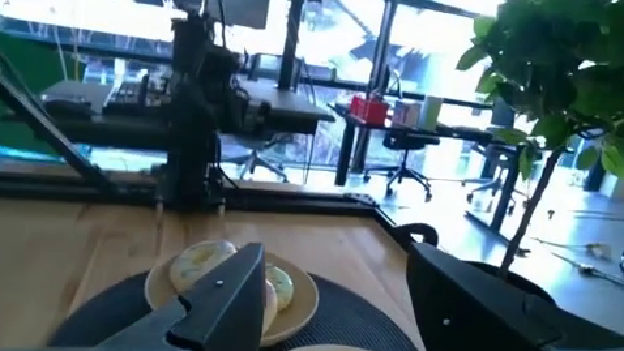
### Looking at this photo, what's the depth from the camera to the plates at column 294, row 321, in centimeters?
46.6 centimeters.

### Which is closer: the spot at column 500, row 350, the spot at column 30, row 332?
The spot at column 500, row 350.

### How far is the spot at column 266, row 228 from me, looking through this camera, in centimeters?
73.2 centimeters.

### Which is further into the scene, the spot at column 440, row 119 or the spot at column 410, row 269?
The spot at column 440, row 119.

